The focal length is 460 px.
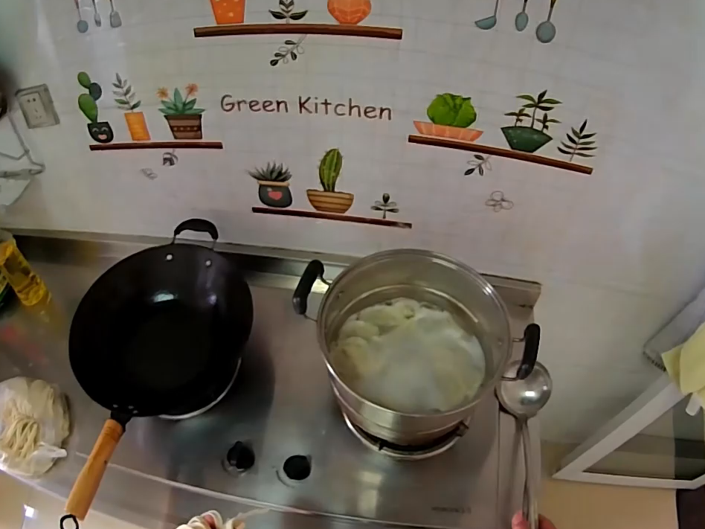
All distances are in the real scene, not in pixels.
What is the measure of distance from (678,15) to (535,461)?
68.3cm

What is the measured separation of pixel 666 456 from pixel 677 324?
0.951 meters

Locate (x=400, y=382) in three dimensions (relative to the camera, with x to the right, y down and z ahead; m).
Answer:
(0.067, 0.166, 0.633)

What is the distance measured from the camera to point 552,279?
2.647ft

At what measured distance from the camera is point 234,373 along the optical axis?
0.709 meters

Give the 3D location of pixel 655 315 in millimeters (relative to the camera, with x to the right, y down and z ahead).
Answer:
(647, 92, 824)

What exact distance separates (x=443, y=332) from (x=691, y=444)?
162.2cm

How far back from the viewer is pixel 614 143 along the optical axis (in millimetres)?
572

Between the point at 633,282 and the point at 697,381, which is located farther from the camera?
the point at 633,282

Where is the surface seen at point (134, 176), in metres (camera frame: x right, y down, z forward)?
(-0.395, -0.168, 0.755)

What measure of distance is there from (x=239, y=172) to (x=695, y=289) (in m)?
0.874

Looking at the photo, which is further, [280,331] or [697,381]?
[280,331]

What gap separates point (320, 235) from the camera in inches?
32.73

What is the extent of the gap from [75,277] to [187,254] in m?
0.770

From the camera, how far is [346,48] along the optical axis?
55.1cm

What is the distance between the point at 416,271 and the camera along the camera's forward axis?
26.97 inches

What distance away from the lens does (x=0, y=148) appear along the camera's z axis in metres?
0.739

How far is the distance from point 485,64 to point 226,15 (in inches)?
13.42

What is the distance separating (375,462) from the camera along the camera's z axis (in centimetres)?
76.0

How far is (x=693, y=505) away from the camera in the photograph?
45.97 inches

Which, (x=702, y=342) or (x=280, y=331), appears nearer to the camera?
(x=702, y=342)
